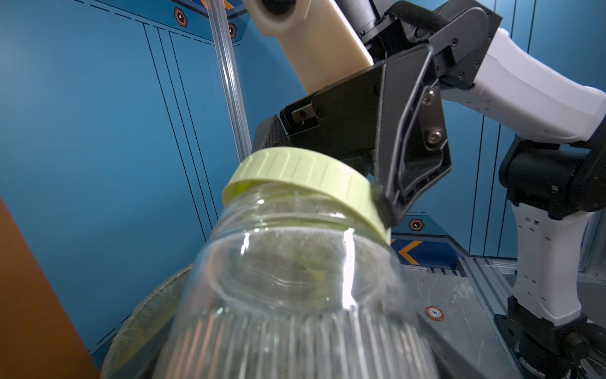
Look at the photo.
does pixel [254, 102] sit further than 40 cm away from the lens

Yep

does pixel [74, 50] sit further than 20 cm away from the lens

Yep

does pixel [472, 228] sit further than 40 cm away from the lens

Yep

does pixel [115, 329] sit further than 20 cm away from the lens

Yep

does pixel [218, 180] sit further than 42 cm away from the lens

Yep

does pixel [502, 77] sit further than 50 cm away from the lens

Nope

